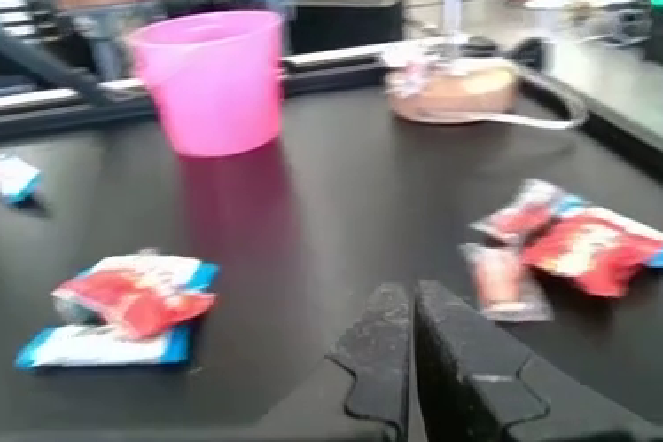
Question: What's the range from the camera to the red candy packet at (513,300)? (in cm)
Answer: 34.5

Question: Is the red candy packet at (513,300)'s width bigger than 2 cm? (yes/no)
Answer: yes

